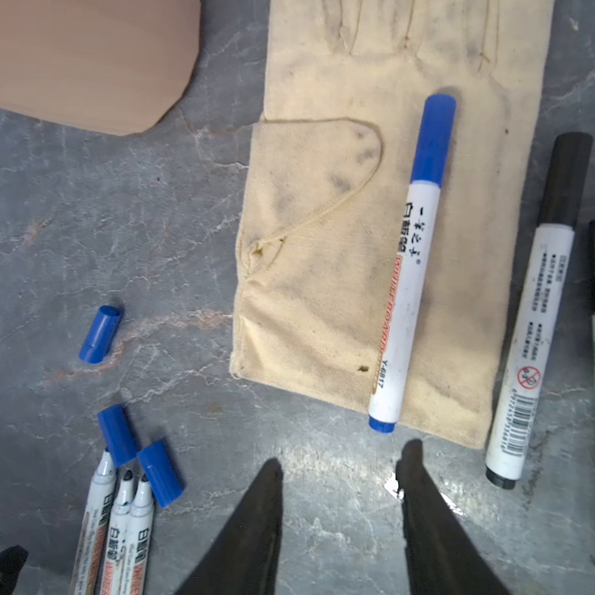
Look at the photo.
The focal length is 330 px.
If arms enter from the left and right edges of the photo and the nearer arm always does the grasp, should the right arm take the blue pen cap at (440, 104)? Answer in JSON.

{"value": "yes"}

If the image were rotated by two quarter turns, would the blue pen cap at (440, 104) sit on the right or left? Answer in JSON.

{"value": "left"}

